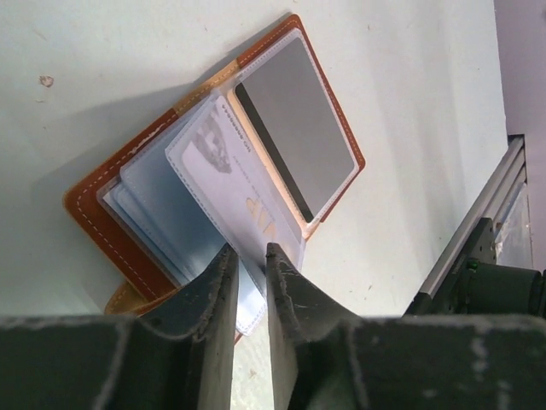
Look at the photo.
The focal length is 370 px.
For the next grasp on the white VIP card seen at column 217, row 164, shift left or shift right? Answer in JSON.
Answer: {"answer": "left"}
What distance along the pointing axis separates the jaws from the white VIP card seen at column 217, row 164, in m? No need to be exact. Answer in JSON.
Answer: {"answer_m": 0.02}
